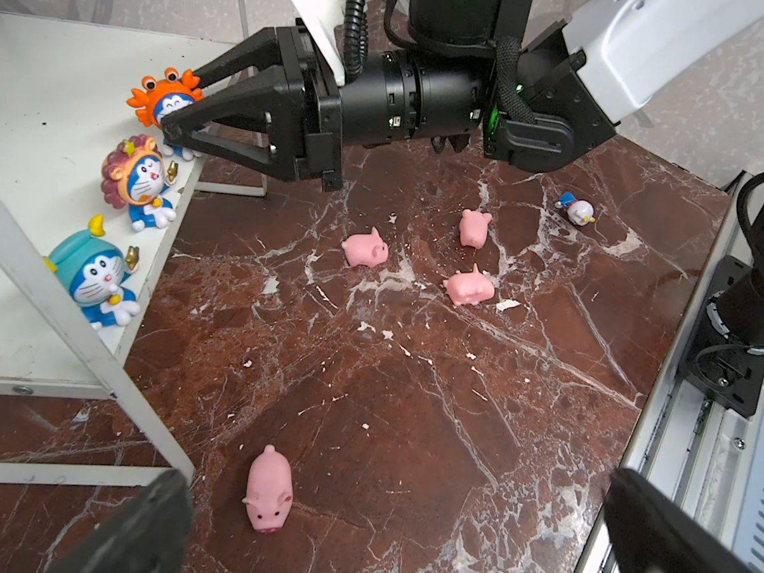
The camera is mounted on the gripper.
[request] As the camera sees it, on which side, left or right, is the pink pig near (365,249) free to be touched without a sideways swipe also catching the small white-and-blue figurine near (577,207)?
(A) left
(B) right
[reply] A
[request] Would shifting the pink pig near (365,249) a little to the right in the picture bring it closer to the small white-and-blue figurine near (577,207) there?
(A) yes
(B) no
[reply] A
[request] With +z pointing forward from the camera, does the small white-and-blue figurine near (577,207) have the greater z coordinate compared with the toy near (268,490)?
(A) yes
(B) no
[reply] A
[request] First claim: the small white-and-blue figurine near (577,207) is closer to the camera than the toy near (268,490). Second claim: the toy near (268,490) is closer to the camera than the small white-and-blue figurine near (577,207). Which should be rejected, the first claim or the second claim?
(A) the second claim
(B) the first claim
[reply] B
